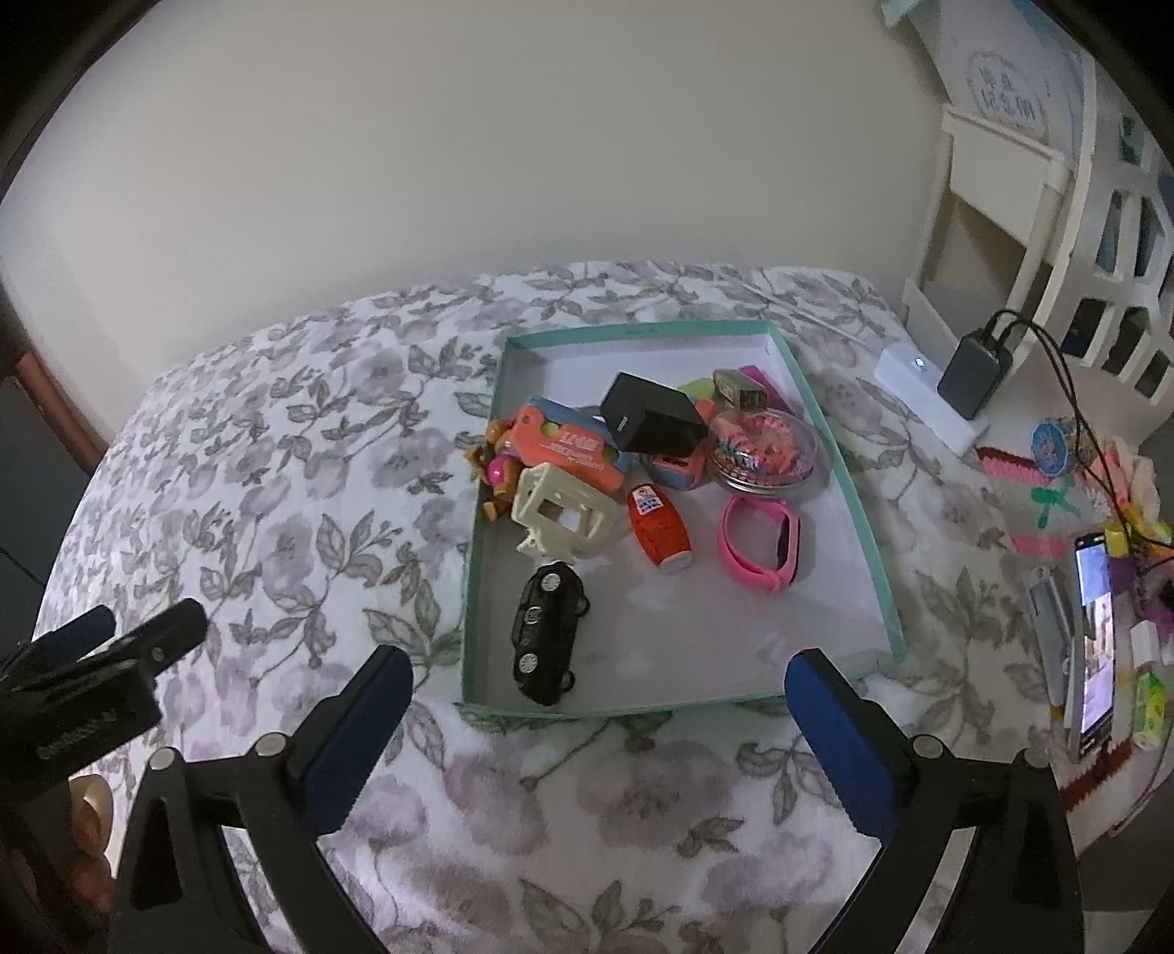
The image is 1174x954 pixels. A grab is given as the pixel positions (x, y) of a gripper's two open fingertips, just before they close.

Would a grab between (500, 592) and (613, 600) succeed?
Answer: Yes

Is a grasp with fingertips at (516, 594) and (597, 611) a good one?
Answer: Yes

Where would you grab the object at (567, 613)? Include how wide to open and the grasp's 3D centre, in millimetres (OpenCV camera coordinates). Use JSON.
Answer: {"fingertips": [[500, 631], [594, 646]], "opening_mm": 52, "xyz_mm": [-26, 65, 234]}

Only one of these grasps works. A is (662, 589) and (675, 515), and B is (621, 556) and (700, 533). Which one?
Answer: B

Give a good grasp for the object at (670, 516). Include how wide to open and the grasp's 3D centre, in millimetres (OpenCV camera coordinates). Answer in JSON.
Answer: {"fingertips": [[619, 556], [699, 522]], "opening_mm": 52, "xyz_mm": [38, 12, 264]}

